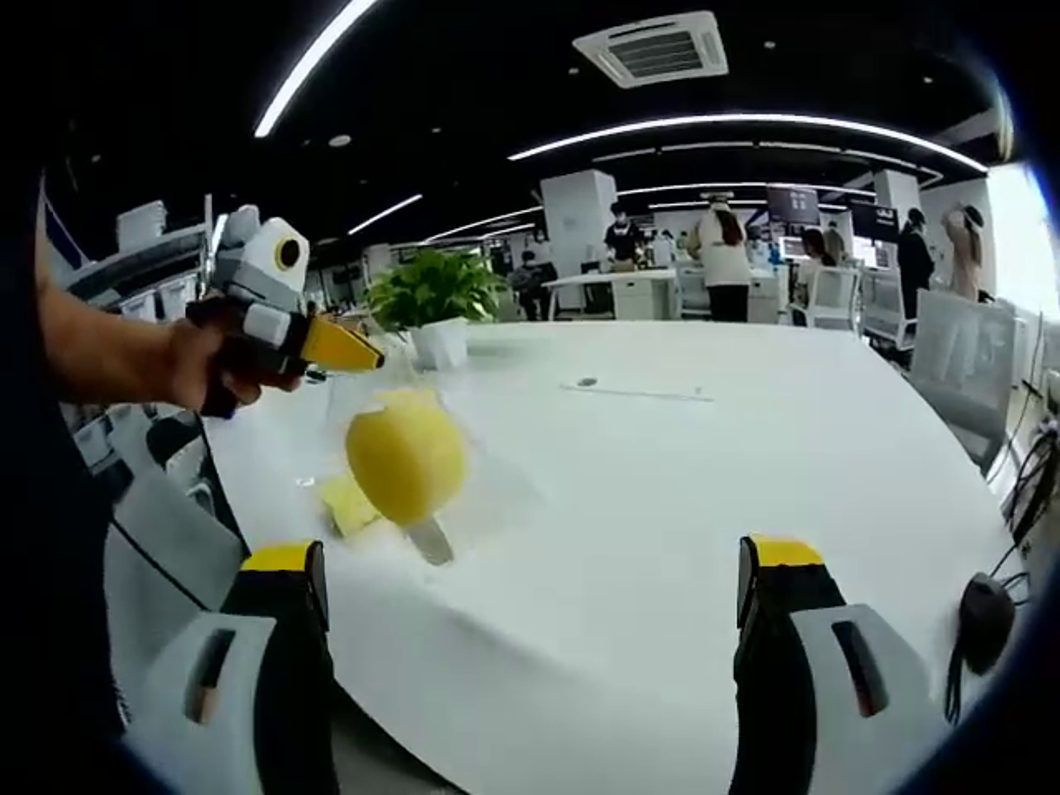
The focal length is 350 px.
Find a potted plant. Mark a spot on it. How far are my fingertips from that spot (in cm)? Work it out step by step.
Where the fingertips would meet: pixel (560, 534), depth ≈ 12.8 cm
Potted plant: pixel (428, 298), depth ≈ 82.2 cm
Forward = object depth − fingertip depth = 82.2 − 12.8 = 69.4 cm
Right of the fingertips ≈ -26.8 cm
Down from the fingertips ≈ -28.7 cm
Straight-line distance = √(forward² + right² + down²) = √(69.4² + (-26.8)² + (-28.7)²) = 79.7 cm
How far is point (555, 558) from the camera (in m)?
0.281
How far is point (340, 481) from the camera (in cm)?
37.2
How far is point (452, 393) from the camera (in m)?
0.765
